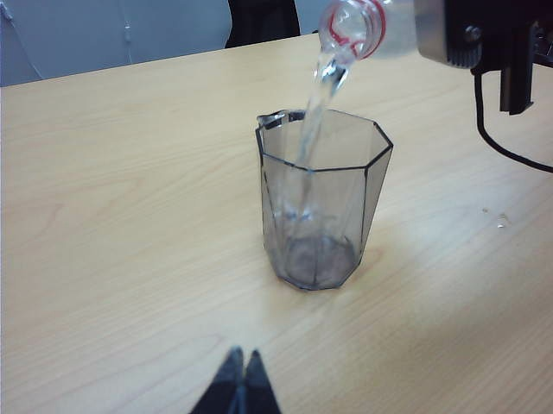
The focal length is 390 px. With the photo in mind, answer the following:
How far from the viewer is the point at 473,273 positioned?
282 mm

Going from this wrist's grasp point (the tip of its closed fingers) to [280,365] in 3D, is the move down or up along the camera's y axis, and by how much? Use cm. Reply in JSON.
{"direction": "down", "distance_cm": 5.3}

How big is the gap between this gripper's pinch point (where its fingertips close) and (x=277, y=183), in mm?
137

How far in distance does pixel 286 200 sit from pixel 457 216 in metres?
0.184

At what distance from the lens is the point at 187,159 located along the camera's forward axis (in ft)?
1.358

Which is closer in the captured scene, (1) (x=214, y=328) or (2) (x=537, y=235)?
(1) (x=214, y=328)

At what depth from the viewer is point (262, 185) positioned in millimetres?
237

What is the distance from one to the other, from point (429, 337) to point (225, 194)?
0.690 ft

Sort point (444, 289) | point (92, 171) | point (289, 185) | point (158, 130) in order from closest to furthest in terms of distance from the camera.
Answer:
point (289, 185)
point (444, 289)
point (92, 171)
point (158, 130)

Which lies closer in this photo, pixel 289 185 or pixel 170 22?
pixel 289 185

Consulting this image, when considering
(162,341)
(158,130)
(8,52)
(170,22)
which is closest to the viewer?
(162,341)

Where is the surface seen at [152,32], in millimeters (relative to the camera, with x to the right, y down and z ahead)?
(-581, -779, 1744)

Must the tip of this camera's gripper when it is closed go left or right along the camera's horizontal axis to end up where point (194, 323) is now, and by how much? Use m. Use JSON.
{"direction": "left", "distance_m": 0.047}

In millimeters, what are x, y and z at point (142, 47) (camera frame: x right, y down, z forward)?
(-629, -717, 1750)

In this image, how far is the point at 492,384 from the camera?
21.6 centimetres

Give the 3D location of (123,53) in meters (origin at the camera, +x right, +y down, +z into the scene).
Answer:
(-0.702, -0.678, 1.722)

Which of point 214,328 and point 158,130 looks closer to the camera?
point 214,328

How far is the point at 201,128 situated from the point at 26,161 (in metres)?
0.188

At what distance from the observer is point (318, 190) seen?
0.215m

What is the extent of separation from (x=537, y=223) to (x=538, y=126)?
0.692 ft

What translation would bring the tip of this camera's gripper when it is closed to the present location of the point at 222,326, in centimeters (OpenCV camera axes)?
(-2.9, 3.7, 15.2)

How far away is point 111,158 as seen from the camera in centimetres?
41.8

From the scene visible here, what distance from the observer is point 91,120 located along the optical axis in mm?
493

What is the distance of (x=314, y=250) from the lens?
0.815ft

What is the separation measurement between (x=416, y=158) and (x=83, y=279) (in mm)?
332

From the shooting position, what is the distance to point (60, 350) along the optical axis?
0.235 meters

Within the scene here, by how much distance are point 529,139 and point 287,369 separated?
397 mm
